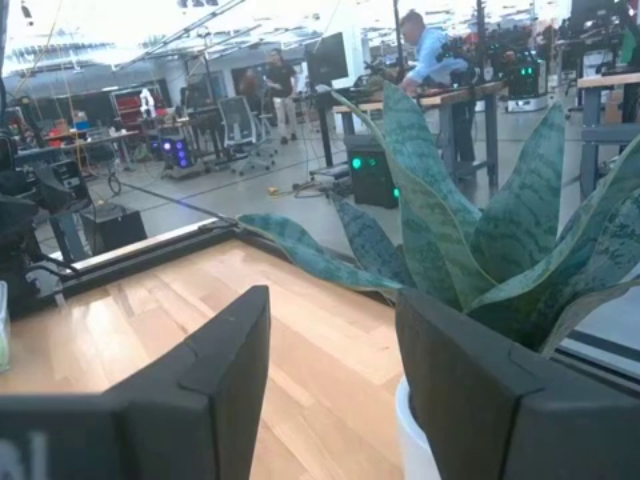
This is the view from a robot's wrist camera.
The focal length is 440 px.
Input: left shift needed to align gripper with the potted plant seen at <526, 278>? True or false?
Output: False
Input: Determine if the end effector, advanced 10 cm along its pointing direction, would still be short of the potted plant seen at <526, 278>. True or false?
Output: False
